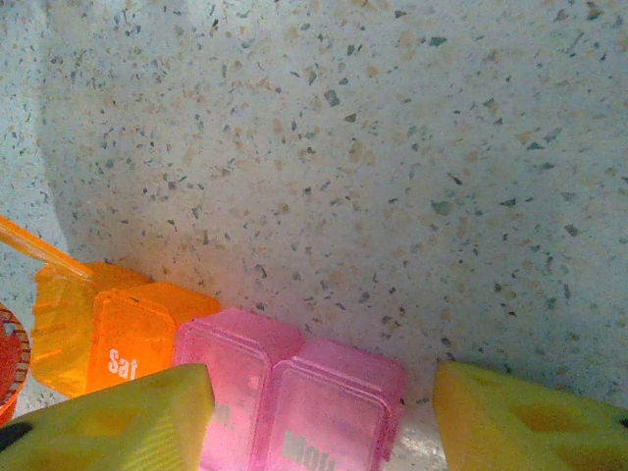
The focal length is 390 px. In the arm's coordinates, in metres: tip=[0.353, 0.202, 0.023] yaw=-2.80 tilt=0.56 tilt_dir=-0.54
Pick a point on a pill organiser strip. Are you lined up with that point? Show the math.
Pill organiser strip: at (235, 359)
Where the gripper would land: (321, 382)
Error right in the image ≈ -0.018 m
Error up in the image ≈ 0.006 m
Image right, in the arm's axes = (cos(yaw), sin(yaw)) = (cos(-2.80), sin(-2.80)) = (-0.942, -0.335)
Image up, in the arm's axes = (-sin(yaw), cos(yaw)) = (0.335, -0.942)
Move = error right · image right + error up · image up = -0.018 · (-0.942, -0.335) + 0.006 · (0.335, -0.942) = (0.019, 0.000) m
Goal = tip + move = (0.353, 0.202) + (0.019, 0.000) = (0.372, 0.202) m
Distance to move = √(0.019² + 0.000²) = 0.019 m
Lined up (within 0.02 m)? 0.019 < 0.02, so yes
